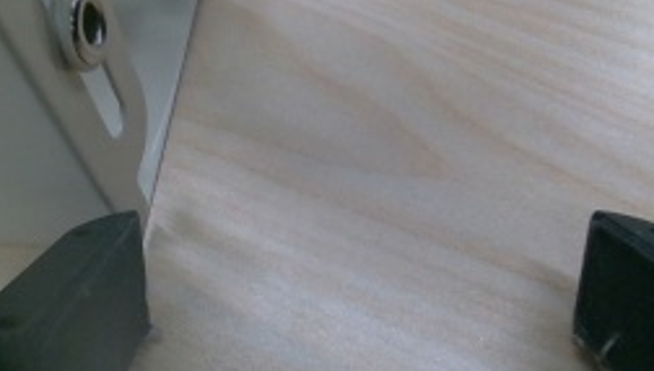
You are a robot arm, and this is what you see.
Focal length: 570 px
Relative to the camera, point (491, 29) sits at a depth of 14.1 cm.
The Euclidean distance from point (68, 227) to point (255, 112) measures 4.8 cm.
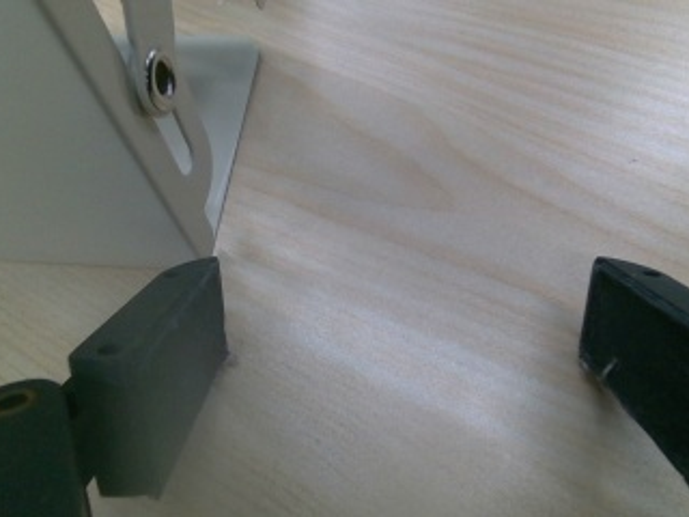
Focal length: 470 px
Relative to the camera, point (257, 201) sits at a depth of 12.4 cm.
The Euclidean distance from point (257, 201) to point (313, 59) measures 5.6 cm.
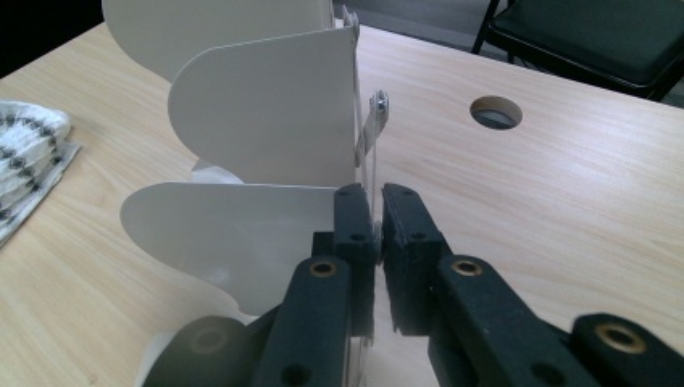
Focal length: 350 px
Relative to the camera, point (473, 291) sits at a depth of 6.6 cm.
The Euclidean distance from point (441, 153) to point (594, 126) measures 14.9 cm.
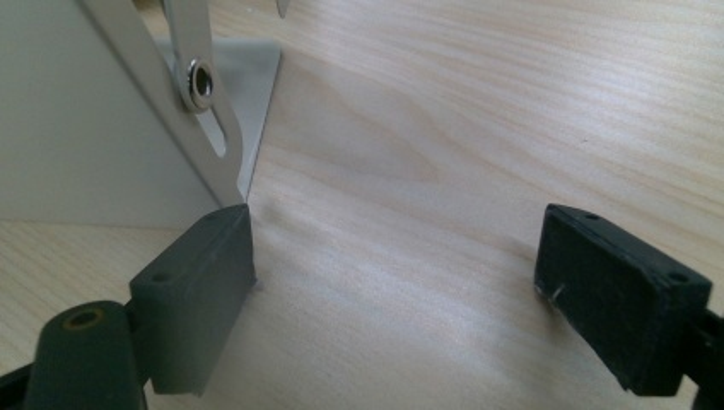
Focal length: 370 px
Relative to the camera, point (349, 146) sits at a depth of 12.5 cm.
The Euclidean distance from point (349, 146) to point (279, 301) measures 5.5 cm.
